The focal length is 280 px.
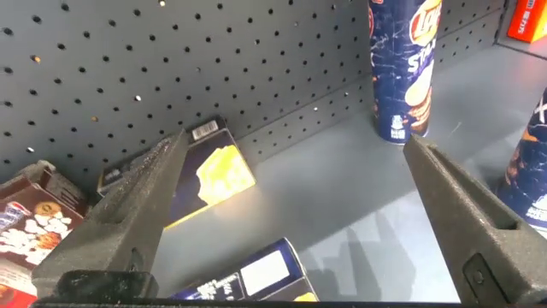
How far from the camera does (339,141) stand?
41.2 centimetres

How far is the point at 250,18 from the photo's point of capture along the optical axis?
0.304m

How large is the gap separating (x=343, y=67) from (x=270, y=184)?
19.1 cm

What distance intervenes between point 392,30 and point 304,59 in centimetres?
11.6

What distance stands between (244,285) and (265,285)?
0.65 inches

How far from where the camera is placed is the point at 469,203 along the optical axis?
0.082 meters

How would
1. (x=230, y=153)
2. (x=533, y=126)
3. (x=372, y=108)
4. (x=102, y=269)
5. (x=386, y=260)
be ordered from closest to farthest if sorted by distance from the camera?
(x=102, y=269), (x=533, y=126), (x=386, y=260), (x=230, y=153), (x=372, y=108)

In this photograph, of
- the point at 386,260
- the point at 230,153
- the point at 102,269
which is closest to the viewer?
the point at 102,269

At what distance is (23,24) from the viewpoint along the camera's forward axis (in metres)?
0.234

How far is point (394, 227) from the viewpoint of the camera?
0.986 ft

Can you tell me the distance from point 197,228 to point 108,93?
19.6cm

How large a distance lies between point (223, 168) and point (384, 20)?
0.244 metres

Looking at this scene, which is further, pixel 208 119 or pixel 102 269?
pixel 208 119

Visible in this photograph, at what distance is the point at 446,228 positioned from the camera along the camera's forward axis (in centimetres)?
9.0

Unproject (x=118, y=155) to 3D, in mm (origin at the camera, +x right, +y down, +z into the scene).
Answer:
(-190, -1, 340)

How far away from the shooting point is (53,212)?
291mm

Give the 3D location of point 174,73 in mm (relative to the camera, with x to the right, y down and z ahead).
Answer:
(-109, -91, 307)

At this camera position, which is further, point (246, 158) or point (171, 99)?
point (246, 158)

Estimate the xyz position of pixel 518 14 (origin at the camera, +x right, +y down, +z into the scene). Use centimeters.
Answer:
(37.6, -21.6, 42.8)

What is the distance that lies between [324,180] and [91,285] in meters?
0.327

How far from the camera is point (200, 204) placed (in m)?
0.386

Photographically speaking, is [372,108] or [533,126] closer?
[533,126]

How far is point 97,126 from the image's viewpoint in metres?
0.308
